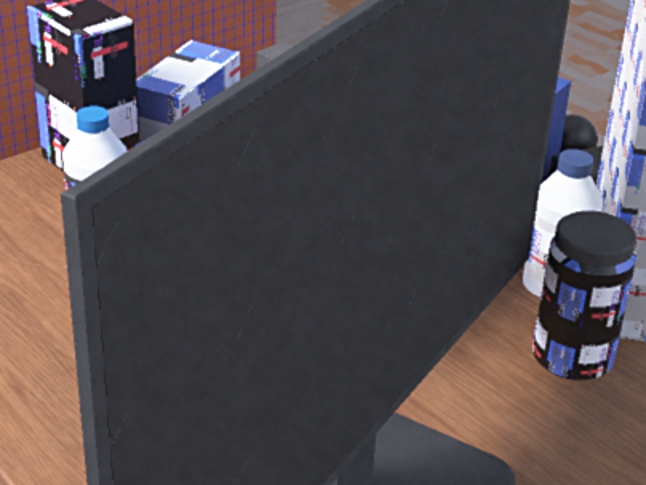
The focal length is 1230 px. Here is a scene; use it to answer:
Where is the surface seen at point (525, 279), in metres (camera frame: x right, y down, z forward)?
(0.192, 0.035, 1.175)

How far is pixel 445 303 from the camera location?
3.009 feet

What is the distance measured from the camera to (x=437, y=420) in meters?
1.01

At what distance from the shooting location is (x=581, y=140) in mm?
1334

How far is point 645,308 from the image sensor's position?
1.09 meters

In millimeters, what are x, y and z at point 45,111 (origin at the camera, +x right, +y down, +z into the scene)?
(-295, -139, 1298)

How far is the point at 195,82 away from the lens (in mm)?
1345

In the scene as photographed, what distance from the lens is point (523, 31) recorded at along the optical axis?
872 millimetres

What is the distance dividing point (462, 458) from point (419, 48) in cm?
37.2

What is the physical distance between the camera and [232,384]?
659 millimetres

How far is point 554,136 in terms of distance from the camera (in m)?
1.29

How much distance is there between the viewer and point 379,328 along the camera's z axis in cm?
81.9

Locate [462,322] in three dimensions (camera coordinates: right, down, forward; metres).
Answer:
(0.110, 0.063, 0.969)
